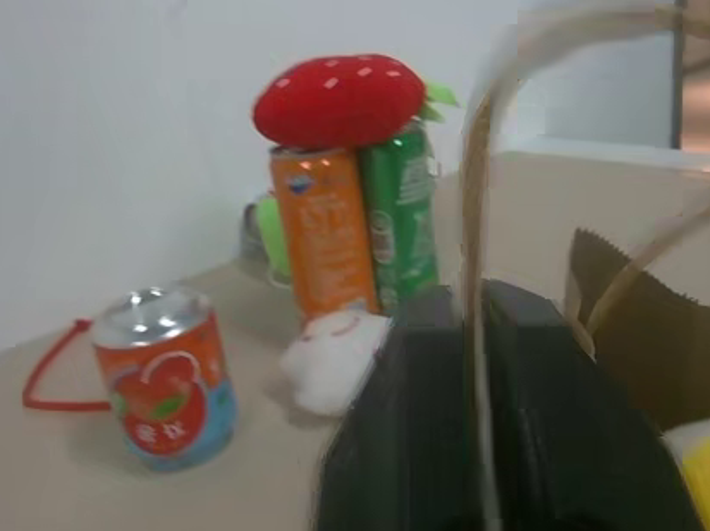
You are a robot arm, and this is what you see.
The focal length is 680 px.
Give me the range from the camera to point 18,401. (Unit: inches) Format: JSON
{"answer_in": 18.7}
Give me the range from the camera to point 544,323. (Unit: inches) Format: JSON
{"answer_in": 2.9}
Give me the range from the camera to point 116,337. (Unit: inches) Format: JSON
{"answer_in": 14.0}
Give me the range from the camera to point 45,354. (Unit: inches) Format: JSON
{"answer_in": 20.8}
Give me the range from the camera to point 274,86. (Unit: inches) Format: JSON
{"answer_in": 16.3}
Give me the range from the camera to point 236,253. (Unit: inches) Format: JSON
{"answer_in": 25.7}
